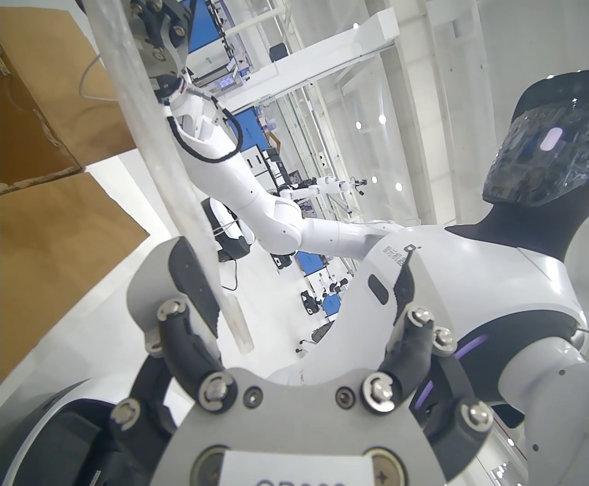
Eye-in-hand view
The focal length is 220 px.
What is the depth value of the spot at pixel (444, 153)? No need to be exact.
686 cm
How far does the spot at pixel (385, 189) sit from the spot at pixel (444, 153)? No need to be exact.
209 cm
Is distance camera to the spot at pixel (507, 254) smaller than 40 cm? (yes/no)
yes
